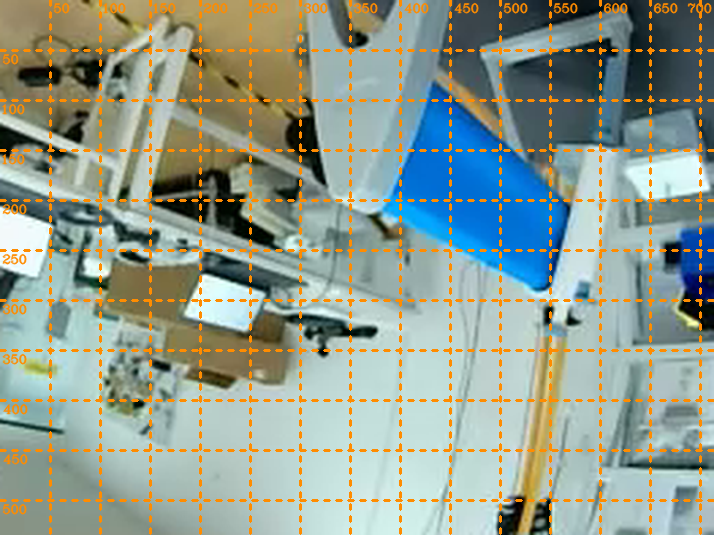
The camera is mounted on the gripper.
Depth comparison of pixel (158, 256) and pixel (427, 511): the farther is pixel (427, 511).
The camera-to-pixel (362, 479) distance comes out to 3.0m.
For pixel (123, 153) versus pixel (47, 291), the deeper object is pixel (47, 291).
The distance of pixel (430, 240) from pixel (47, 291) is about 4.1m.
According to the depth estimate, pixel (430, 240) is 3.1m from the camera.
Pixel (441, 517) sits 2.6m from the camera.
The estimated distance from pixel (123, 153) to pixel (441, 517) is 2.2m.
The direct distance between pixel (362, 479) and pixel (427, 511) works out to 0.4m.
